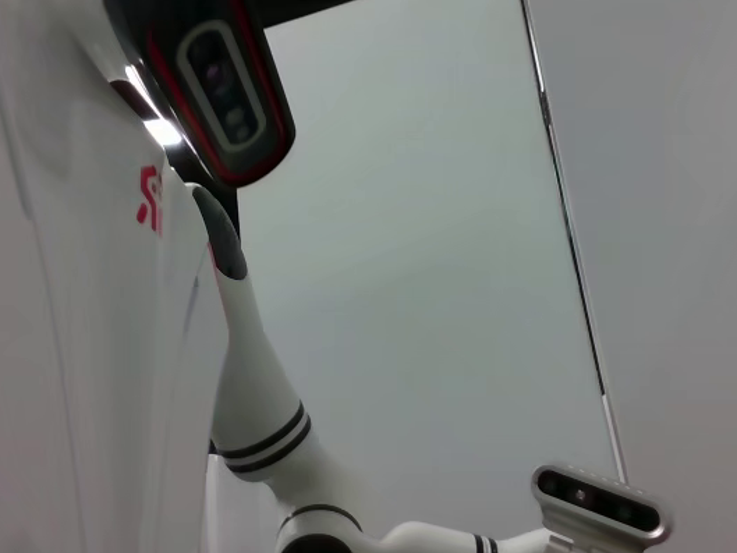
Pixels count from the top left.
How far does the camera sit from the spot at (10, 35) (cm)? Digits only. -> 26.3
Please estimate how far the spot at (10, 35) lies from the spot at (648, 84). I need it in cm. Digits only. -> 82.9
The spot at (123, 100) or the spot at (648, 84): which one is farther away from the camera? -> spot at (648, 84)
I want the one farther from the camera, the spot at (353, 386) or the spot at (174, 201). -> spot at (353, 386)
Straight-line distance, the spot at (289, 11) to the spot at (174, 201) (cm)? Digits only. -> 360.7
